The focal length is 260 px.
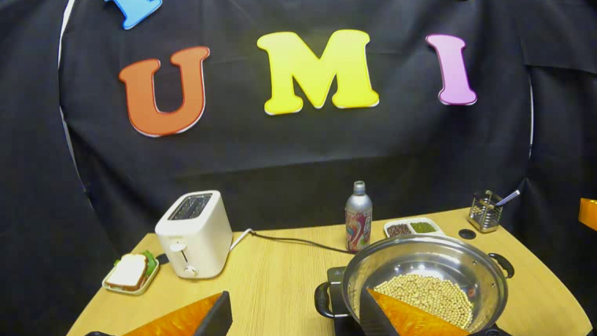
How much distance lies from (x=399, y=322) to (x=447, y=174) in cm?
86.8

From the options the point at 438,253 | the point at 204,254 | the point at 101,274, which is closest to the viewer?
the point at 438,253

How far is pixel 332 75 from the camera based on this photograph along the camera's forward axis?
71.1cm

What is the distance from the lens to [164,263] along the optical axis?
1.827ft

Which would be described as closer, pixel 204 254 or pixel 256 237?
pixel 204 254

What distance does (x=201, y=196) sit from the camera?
626mm

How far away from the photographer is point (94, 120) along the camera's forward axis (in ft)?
2.15

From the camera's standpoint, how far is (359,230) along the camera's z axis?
54.7 centimetres

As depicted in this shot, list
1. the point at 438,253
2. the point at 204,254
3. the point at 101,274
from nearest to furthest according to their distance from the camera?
the point at 438,253
the point at 204,254
the point at 101,274

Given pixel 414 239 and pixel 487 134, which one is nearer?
pixel 414 239

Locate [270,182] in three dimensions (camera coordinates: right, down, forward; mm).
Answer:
(-89, 52, 782)

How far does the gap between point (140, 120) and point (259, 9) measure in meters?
0.55

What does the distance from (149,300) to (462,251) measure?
0.65 meters

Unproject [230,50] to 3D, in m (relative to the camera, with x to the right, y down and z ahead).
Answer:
(-0.204, -0.408, 0.670)

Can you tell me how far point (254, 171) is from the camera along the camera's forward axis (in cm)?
76.8

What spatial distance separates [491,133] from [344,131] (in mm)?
553

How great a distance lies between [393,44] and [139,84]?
0.83 meters

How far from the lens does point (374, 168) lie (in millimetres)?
788

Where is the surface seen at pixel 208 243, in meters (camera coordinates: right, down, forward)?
(-0.194, 0.180, 0.493)

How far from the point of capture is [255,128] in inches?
28.86

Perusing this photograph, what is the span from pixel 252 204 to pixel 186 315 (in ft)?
2.32

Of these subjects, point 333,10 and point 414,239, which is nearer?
point 414,239

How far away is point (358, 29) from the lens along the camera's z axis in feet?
2.22
